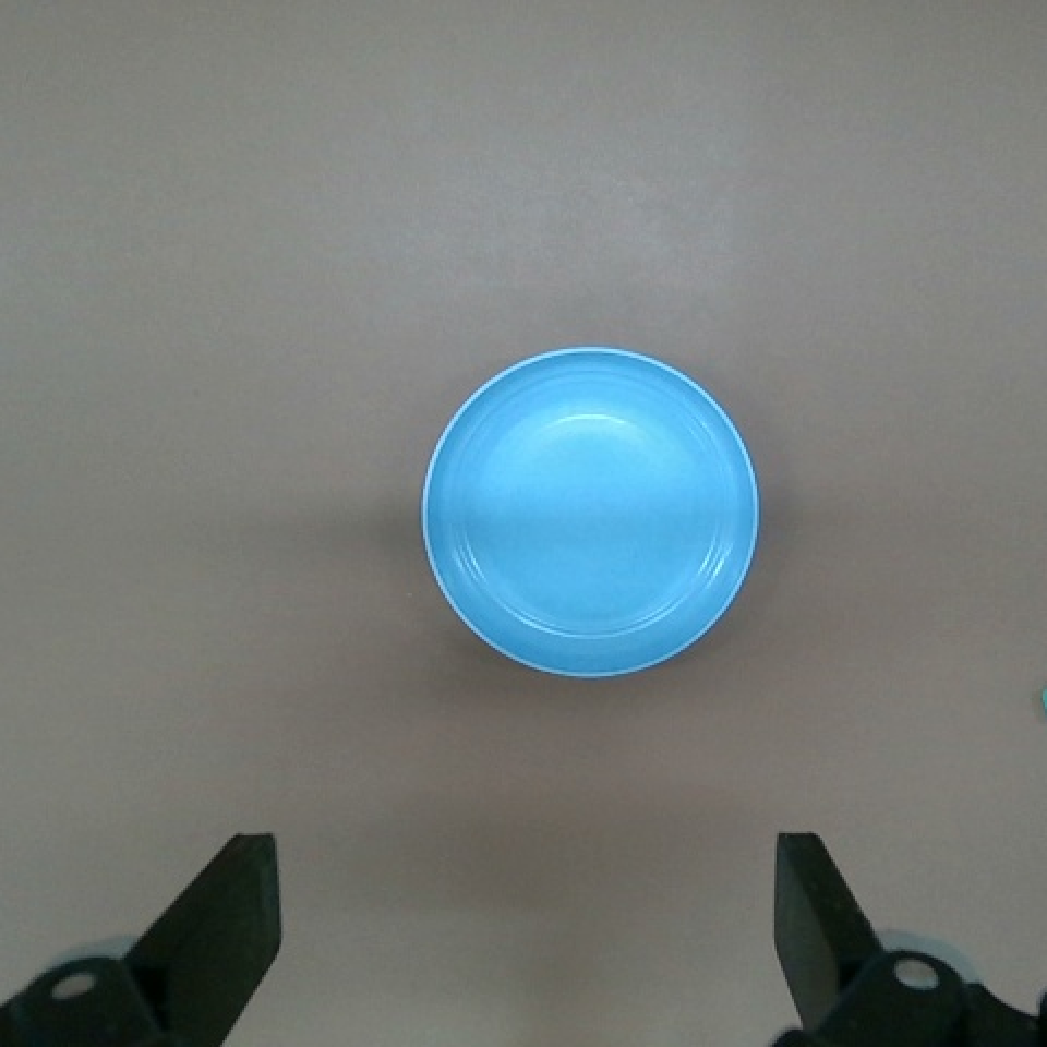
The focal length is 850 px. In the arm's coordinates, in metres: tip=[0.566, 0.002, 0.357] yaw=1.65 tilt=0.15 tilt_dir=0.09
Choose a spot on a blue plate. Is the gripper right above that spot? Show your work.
Blue plate: at (592, 513)
Going straight down, the gripper lands at: (563, 496)
Offset right in the picture ≈ 0.017 m
Offset up in the picture ≈ -0.011 m
Picture right, in the arm's axes = (cos(yaw), sin(yaw)) = (cos(1.65), sin(1.65)) = (-0.079, 0.997)
Picture up, in the arm's axes = (-sin(yaw), cos(yaw)) = (-0.997, -0.079)
Move = offset right × picture right + offset up × picture up = 0.017 × (-0.079, 0.997) + (-0.011) × (-0.997, -0.079) = (0.010, 0.018) m
New position = tip + move = (0.566, 0.002) + (0.010, 0.018) = (0.576, 0.020) m
Distance to move = √(0.010² + 0.018²) = 0.021 m
Lined up (within 0.02 m)? 0.021 ≥ 0.02, so no
